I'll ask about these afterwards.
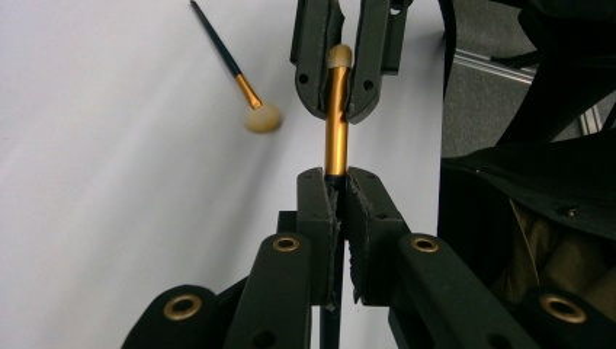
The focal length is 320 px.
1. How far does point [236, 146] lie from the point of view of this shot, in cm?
approximately 22.7 centimeters
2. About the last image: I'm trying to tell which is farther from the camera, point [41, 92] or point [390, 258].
point [41, 92]
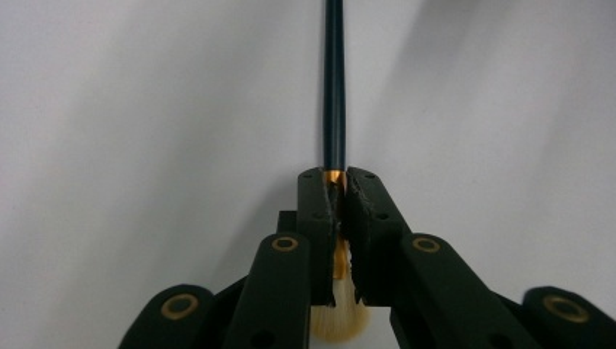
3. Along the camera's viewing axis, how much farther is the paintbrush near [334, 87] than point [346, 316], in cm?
approximately 2.4 centimeters
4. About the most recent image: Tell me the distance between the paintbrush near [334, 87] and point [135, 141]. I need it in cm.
approximately 7.3 centimeters
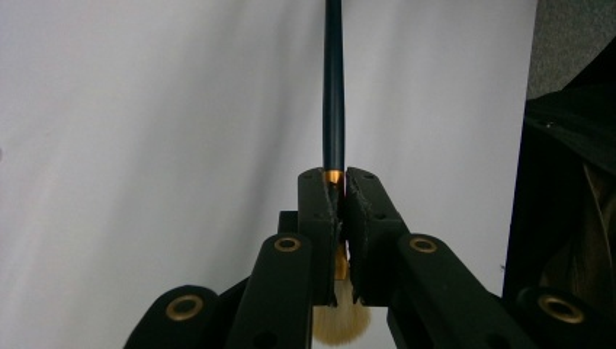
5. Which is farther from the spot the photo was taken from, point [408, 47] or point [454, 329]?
point [408, 47]
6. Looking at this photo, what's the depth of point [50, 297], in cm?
approximately 18.2 centimeters
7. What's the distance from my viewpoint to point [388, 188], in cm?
approximately 19.6 centimeters
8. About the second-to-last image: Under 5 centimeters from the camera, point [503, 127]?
nope
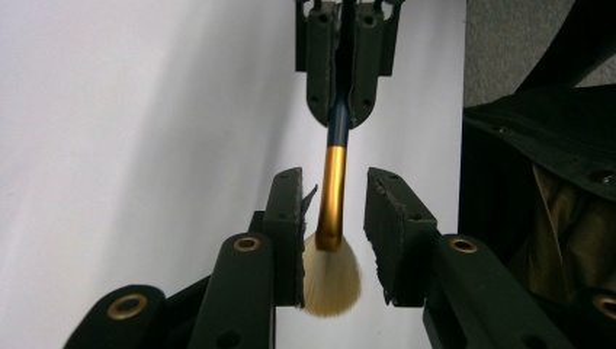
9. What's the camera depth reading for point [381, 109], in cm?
approximately 23.0 centimeters
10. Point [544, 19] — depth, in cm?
approximately 95.1 centimeters
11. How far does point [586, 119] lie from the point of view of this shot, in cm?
approximately 30.9 centimeters
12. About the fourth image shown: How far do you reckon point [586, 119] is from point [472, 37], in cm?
approximately 74.7 centimeters
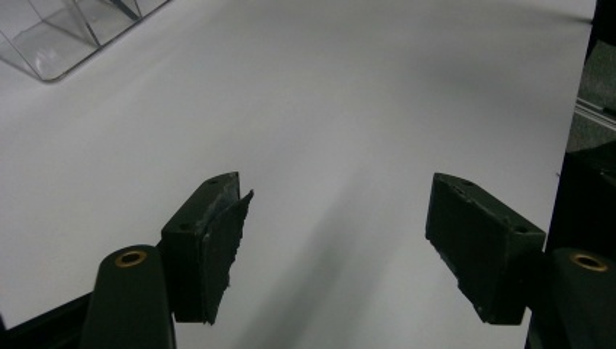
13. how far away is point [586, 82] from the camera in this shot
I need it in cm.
approximately 128.3 centimeters
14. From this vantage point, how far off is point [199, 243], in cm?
approximately 6.7 centimeters
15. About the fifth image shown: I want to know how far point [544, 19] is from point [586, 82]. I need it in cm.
approximately 136.3 centimeters
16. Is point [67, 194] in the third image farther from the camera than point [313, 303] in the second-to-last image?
yep
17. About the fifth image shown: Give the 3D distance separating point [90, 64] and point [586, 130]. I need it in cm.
approximately 147.8 centimeters
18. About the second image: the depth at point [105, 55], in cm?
approximately 11.5 centimeters
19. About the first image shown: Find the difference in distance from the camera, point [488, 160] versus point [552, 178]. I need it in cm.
approximately 7.1 centimeters
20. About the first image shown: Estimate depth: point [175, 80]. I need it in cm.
approximately 25.0 centimeters
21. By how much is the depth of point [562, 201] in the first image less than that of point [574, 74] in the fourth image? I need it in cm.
6.2 centimeters
